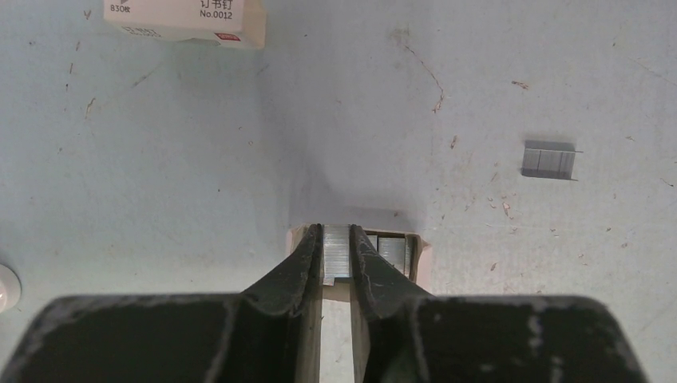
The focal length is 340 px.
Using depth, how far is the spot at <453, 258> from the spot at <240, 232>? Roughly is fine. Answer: ~11 centimeters.
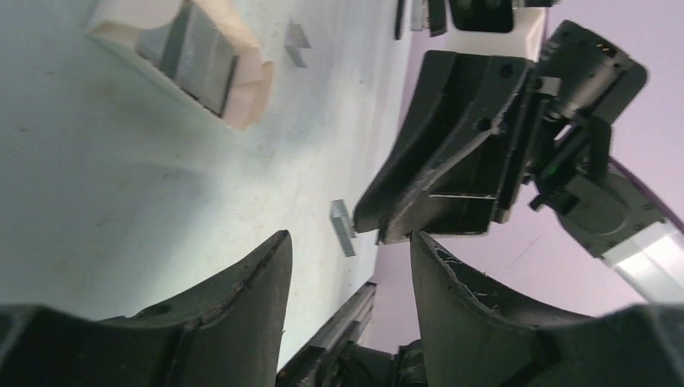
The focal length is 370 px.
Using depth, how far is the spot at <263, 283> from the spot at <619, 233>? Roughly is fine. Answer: ~29 centimeters.
